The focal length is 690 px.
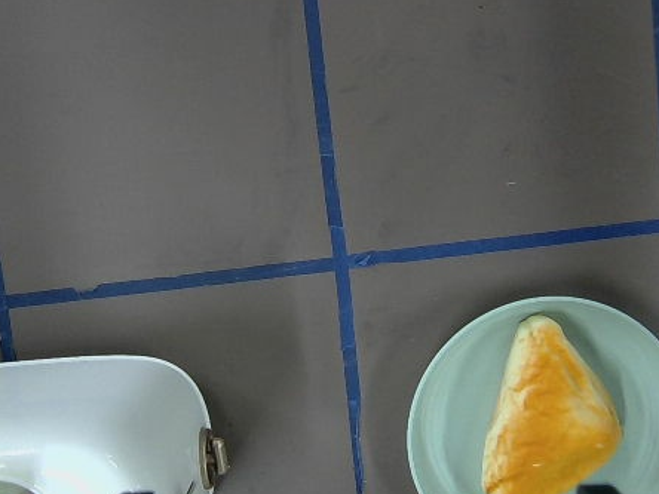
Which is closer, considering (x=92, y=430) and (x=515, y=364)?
(x=92, y=430)

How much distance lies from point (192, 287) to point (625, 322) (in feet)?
0.999

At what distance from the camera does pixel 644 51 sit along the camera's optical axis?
48.5cm

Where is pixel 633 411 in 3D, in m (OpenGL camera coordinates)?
(0.219, -0.119, -0.502)

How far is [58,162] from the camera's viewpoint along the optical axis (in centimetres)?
48.0

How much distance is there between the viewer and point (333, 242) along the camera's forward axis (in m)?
0.492

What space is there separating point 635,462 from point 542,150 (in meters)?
0.236

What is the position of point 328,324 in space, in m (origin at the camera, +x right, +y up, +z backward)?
(-0.001, -0.056, -0.498)

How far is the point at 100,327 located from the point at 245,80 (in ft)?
0.669

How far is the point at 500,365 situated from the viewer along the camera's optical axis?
49.9cm

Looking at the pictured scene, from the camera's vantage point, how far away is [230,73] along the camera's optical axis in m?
0.478

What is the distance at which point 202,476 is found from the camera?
1.450 feet

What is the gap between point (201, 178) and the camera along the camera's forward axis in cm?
48.5

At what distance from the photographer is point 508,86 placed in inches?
19.09

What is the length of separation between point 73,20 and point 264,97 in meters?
0.141

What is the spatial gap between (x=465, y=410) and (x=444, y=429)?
21mm

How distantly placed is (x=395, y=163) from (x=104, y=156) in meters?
0.204

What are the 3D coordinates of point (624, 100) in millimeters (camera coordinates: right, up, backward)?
(205, 102, -488)

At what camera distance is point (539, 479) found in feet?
1.543

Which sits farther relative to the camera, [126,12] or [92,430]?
[126,12]
